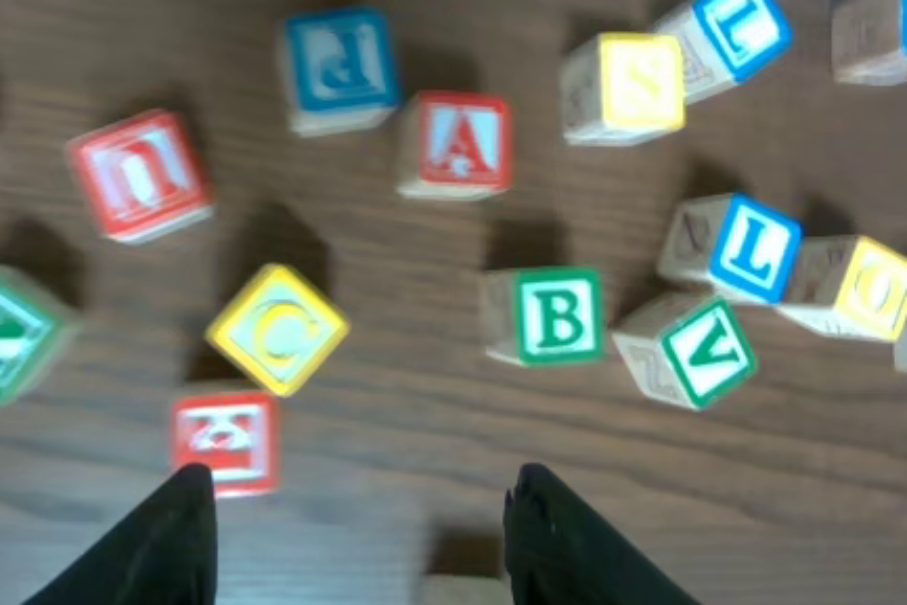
From the camera's view, does putting your hand on the right side of the red-edged block at (135,166) and pushing move the red-edged block at (135,166) toward the wooden block at (903,19)? Answer: no
Suppose a robot must pull the red-edged block at (135,166), not push it, so it ends up further off-centre in the image. Which side of the red-edged block at (135,166) should the gripper hold, right or left? Answer: left
Turn this photo upside down. Is the gripper then to the left or right of the wooden block at (903,19)? Answer: right
